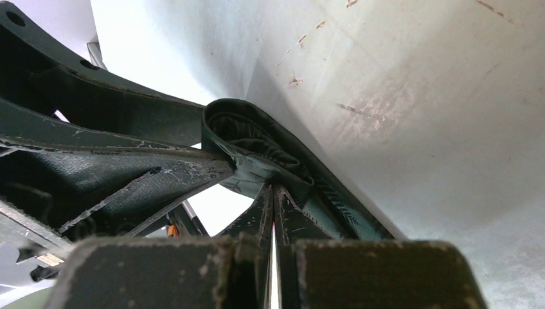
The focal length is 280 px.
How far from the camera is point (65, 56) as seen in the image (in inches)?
5.49

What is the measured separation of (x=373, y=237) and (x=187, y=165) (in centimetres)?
9.1

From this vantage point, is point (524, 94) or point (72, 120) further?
point (72, 120)

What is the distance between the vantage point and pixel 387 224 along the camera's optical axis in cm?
11.7

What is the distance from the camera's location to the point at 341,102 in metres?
0.11

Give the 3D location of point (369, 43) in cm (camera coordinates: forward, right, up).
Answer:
(9.5, 3.3, 3.8)

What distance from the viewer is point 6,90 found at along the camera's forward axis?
0.13 meters

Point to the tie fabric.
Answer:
(340, 206)

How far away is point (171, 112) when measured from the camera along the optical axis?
0.16 m

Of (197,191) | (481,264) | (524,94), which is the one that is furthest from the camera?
(197,191)

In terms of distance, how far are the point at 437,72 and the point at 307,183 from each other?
7.4 centimetres

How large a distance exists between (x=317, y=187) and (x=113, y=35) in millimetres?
335

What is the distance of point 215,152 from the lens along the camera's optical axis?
0.456 feet

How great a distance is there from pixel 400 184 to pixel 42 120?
0.14 metres

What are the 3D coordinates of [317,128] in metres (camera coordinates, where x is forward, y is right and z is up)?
(0.129, 0.020, 0.012)

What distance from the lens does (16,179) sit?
0.11m

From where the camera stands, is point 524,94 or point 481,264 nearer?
point 524,94

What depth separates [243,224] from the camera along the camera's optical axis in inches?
3.50
